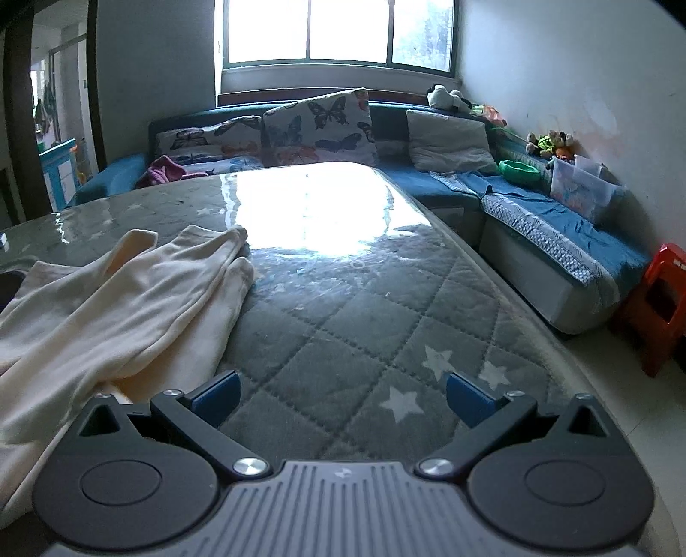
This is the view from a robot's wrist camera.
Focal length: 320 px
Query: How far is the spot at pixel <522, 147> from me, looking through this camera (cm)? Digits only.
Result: 175.7
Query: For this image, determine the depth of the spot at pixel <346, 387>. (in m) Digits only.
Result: 0.170
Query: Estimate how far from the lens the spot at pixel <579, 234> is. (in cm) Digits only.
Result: 113.5
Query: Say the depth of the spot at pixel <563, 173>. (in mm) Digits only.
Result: 1379
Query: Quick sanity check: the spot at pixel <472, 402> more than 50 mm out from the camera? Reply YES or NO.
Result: YES
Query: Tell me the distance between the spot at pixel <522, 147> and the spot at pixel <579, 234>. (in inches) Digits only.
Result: 38.7
